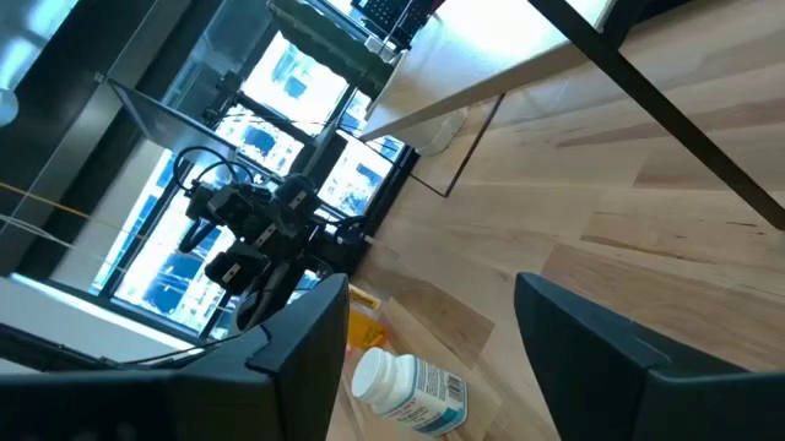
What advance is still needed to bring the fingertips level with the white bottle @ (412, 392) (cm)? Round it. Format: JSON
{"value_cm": 14}
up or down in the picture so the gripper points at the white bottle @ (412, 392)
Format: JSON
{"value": "down"}
